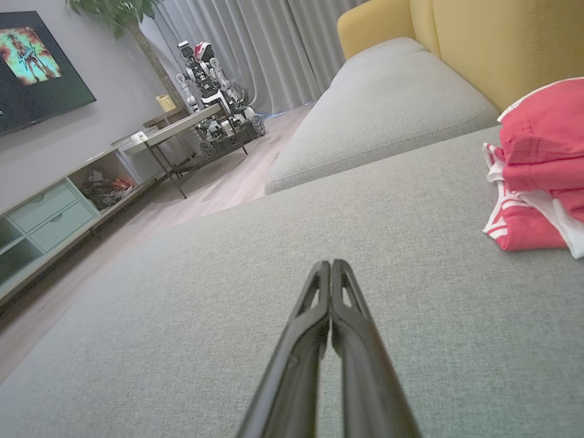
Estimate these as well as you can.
> Let me check the distance from the point at (255, 148) to the point at (58, 211).
1: 5.21 m 2: 1.52 m 3: 2.81 m 4: 0.82 m
2
> Estimate the distance from the camera to the point at (243, 35).
1: 2.61 m 2: 3.72 m
2
> How much larger is the depth of the point at (283, 125) than that of the point at (58, 211)?
1: 1.17 m 2: 2.31 m
1
> Between the point at (201, 275) and the point at (87, 244), which is at greater depth?
1: the point at (201, 275) 2: the point at (87, 244)
2
> How far from the point at (87, 244) is the point at (201, 275)?
1: 1.16 m 2: 0.53 m 3: 2.54 m 4: 5.59 m
3
> What's the camera depth reading for the point at (102, 187)?
1: 8.09 m 2: 5.54 m 3: 2.61 m 4: 3.80 m
3
> Work out how far the point at (255, 148) is from the camera's viewpoint.
1: 2.84 m 2: 1.73 m
1
